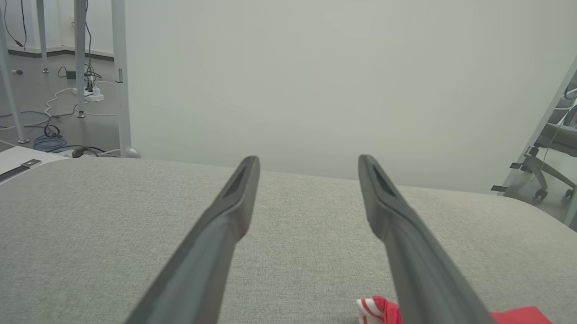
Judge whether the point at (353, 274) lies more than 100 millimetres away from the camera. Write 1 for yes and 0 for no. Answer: 1
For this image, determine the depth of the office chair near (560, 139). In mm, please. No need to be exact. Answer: 1396 millimetres
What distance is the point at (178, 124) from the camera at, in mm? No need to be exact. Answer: 674 millimetres
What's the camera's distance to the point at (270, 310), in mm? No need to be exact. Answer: 244 millimetres
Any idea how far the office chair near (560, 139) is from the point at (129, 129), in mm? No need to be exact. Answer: 2219 millimetres
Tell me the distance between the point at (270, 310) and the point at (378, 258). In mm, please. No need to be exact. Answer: 153 millimetres
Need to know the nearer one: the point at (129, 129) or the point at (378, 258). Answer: the point at (378, 258)
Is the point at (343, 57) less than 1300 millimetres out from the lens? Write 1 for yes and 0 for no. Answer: 1
